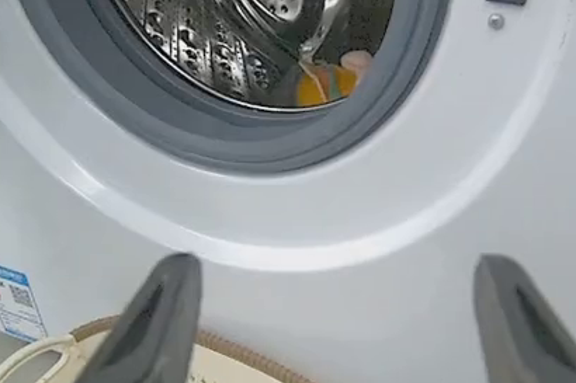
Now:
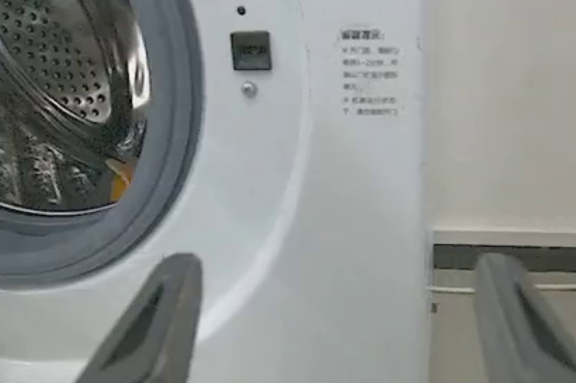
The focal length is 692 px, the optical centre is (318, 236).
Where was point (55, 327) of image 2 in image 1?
[238, 213]
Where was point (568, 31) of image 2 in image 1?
out of view
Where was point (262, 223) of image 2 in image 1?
[472, 154]
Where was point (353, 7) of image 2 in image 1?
out of view
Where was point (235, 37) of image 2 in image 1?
out of view
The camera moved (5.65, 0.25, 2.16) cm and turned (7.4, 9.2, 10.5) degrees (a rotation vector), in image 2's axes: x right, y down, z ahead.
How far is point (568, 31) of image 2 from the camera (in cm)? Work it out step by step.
In image 1: out of view, so can't triangulate
Depth ≈ 85.3 cm
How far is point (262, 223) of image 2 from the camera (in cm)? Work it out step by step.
In image 1: (472, 154)
Lens distortion: small
With the camera's turn undone = (472, 154) rotated by (-7.4, -9.2, -10.5) degrees = (349, 228)
Disparity in x = 349 - 262 = 87 px
Pixels from centre = 349 - 318 = 31 px
Depth = (focal length × move right - pixels from centre × move ahead) / disparity = (692 × 5.65 - 31 × 2.16) / 87 = (3909.8 - 66.96) / 87 = 3842.84 / 87 = 44.2 cm
